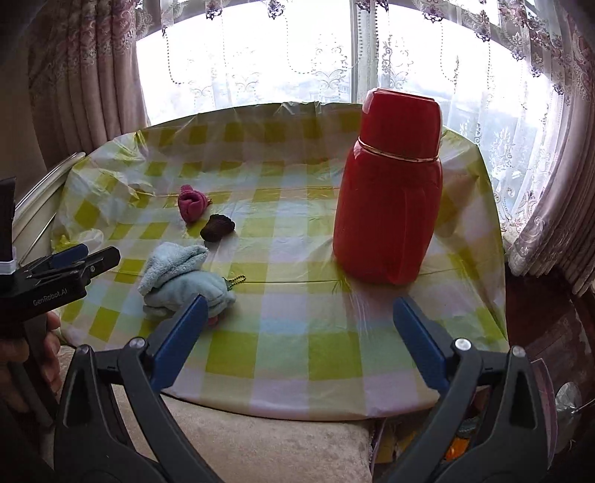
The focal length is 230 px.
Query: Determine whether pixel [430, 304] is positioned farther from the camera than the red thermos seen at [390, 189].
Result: Yes
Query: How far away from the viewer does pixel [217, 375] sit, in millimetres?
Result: Approximately 199 mm
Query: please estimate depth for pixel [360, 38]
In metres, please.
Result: Approximately 0.462 m
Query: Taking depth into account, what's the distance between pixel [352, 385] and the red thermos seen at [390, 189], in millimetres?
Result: Approximately 200 mm
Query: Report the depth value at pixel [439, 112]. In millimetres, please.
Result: Approximately 176 mm
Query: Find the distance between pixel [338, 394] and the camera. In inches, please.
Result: Approximately 7.2 in
